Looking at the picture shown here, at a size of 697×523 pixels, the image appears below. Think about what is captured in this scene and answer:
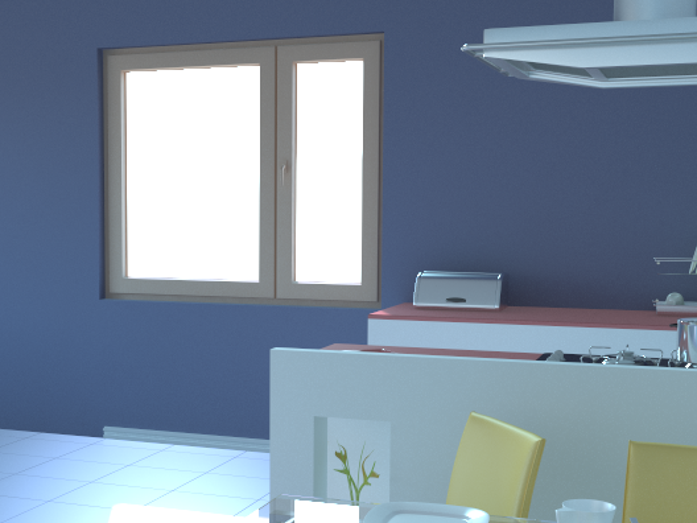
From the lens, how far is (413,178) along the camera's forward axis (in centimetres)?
537

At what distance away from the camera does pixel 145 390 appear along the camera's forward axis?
5806 mm

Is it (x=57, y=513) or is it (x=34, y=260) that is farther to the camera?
(x=34, y=260)

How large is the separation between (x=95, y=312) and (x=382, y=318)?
1767mm

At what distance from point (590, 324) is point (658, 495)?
6.86 feet

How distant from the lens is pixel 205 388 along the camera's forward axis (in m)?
5.71

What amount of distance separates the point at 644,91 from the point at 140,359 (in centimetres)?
267

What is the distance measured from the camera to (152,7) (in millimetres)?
5698

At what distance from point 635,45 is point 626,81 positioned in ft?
1.85

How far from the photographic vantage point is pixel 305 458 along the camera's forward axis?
10.6 ft

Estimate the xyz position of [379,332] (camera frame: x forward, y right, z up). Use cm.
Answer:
(482, 12, -29)

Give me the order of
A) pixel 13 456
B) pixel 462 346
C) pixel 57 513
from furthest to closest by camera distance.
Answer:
pixel 13 456 → pixel 462 346 → pixel 57 513

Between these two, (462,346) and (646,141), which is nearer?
(462,346)

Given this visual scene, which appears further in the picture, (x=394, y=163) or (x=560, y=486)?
(x=394, y=163)

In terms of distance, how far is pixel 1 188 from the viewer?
19.7 feet

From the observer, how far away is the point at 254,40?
560 centimetres

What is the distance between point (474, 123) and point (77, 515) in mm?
2409

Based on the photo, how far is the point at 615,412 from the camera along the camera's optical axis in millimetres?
2995

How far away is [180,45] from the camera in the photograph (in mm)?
5735

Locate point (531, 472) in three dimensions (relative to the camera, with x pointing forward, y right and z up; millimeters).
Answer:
(2566, 391, -454)

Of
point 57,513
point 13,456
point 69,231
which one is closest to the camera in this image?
point 57,513

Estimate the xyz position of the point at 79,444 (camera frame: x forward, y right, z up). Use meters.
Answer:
(5.72, -1.34, -0.91)

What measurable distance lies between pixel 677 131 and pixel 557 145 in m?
0.48
